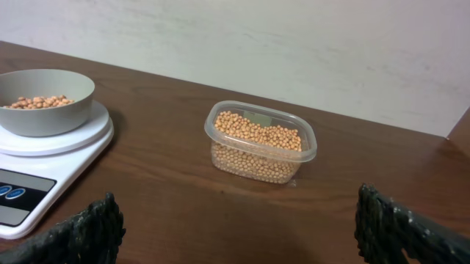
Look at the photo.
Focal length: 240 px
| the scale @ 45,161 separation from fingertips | 291mm. |
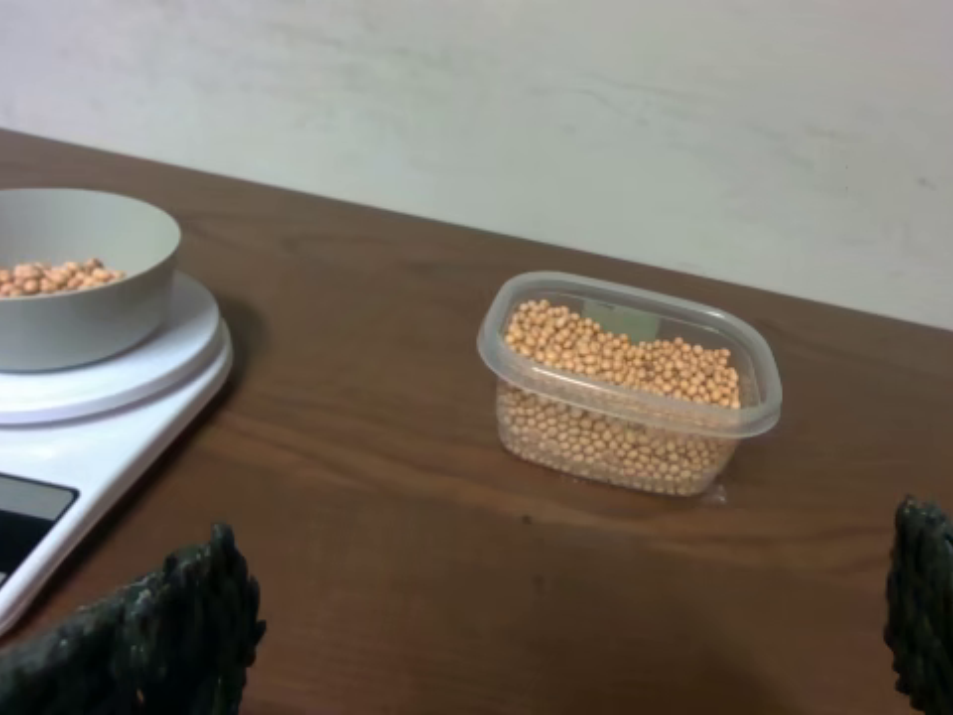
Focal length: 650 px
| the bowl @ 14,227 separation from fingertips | 384mm. |
